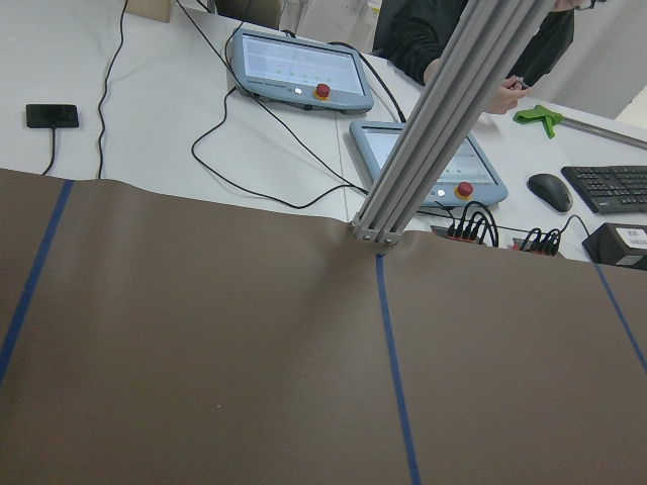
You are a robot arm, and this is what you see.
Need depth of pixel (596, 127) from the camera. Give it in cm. 133.7
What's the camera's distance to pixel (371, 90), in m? 1.114
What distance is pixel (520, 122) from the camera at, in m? 1.224
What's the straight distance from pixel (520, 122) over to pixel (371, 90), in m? 0.417
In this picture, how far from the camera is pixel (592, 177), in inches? 44.8
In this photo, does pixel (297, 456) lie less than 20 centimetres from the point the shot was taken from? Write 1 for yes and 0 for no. 0
